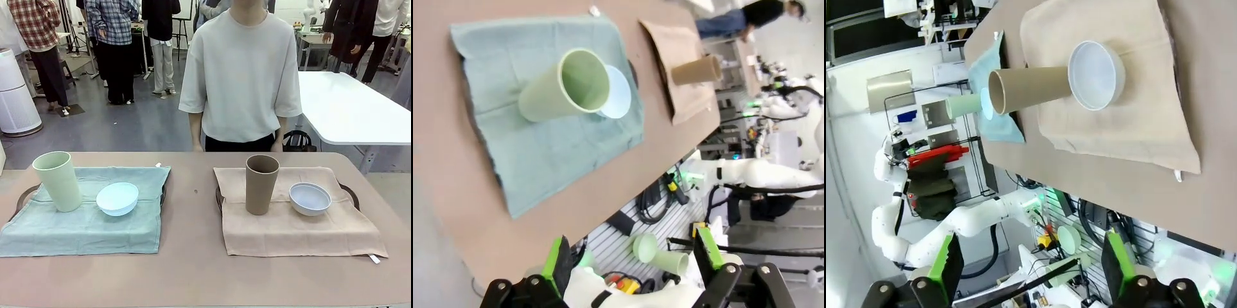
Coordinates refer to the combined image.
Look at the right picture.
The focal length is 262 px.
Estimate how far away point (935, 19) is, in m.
2.650
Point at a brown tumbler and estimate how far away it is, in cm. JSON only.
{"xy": [1031, 87], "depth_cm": 47.8}
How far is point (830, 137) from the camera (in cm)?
312.0
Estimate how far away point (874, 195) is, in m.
3.766
